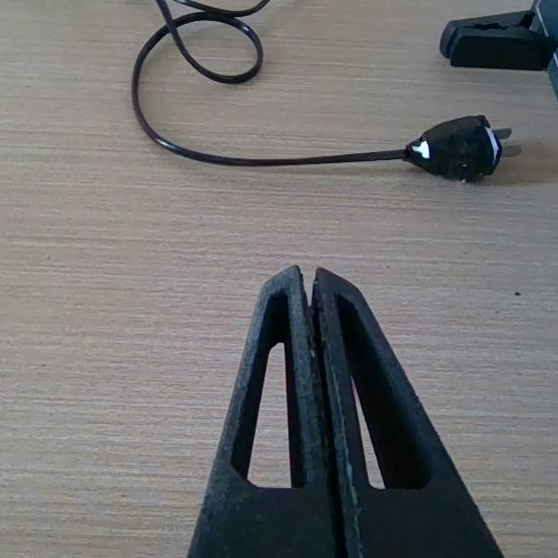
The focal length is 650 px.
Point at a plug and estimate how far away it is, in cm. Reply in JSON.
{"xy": [458, 150], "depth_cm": 33.4}
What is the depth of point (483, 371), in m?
0.294
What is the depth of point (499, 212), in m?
0.340
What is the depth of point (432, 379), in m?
0.291
